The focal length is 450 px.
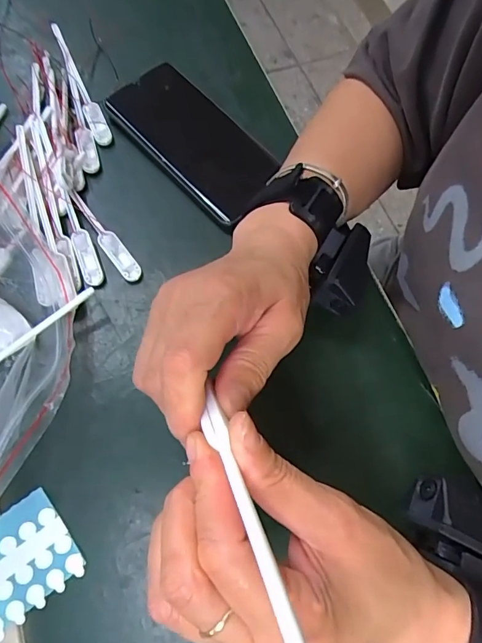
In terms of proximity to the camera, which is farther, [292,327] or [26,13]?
[26,13]

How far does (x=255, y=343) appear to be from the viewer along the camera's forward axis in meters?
0.208

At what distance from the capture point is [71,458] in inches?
11.48

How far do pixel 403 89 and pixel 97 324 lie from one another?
0.898 ft

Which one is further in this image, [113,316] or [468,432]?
[113,316]

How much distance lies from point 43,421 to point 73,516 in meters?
0.068

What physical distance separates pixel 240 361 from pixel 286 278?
0.054 m

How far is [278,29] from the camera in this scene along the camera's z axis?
1449 mm

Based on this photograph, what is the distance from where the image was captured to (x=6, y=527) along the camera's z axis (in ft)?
0.908

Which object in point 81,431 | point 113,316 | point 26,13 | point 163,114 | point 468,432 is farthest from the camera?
point 26,13

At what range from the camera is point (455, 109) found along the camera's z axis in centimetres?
28.8

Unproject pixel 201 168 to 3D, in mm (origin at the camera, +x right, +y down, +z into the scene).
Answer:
(-32, -124, 361)

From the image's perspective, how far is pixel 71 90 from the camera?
0.387 meters

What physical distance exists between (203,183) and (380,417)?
22.6 cm

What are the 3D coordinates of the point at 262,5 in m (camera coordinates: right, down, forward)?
(0.068, -1.011, 1.423)

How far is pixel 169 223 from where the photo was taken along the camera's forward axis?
0.354 meters

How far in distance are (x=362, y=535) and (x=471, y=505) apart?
0.161 m

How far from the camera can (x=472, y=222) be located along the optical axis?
0.820ft

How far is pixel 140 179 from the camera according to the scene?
1.204 feet

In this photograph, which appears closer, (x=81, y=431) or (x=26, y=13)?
(x=81, y=431)

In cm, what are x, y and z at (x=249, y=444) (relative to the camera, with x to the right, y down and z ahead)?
(0.3, 4.7, 17.0)

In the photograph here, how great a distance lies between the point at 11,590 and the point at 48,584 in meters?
0.021

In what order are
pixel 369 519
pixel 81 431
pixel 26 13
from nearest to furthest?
pixel 369 519
pixel 81 431
pixel 26 13
